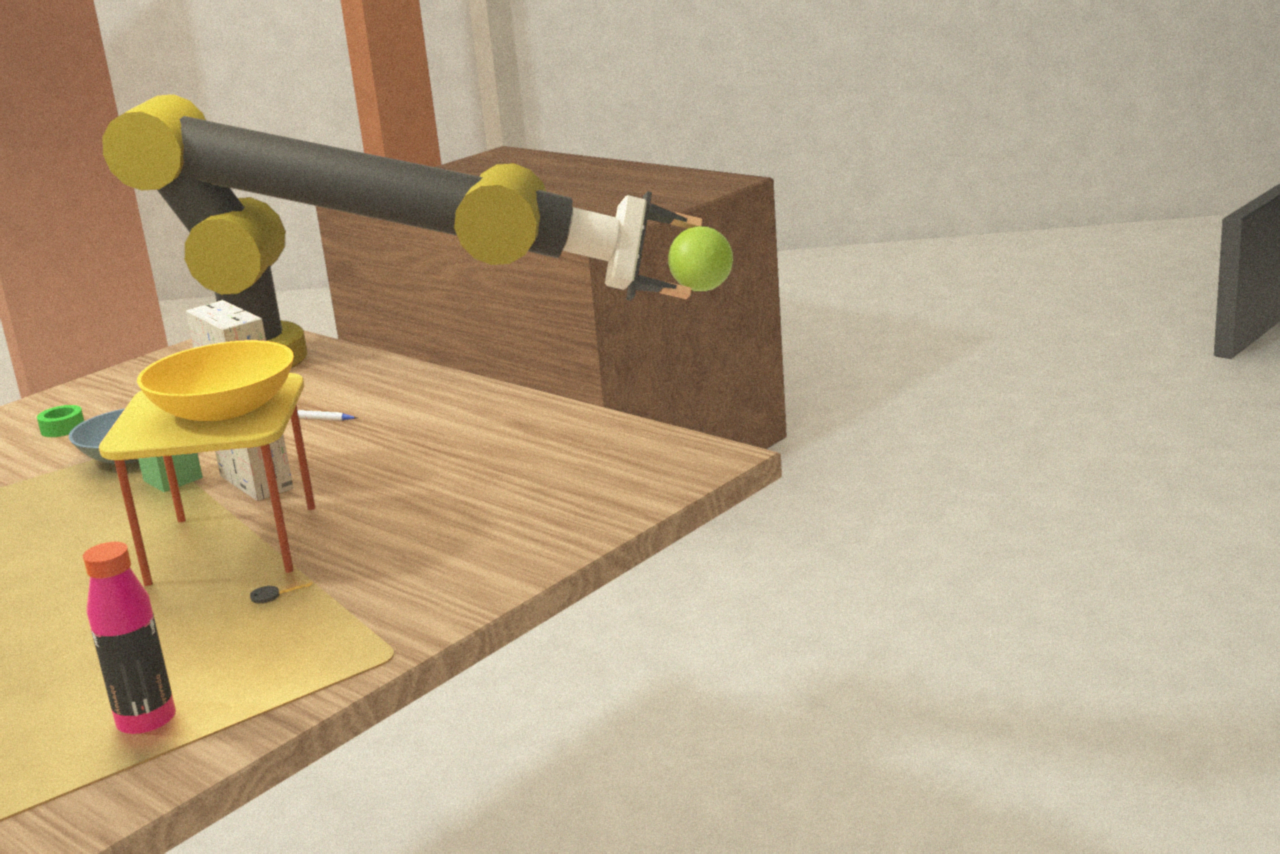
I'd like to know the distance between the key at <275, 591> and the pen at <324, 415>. 1.3 feet
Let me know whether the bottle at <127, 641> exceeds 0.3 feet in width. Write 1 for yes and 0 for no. 0
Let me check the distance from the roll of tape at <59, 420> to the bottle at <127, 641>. 2.2 feet
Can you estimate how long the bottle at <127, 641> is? 0.5 feet
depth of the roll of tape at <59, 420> 5.4 feet
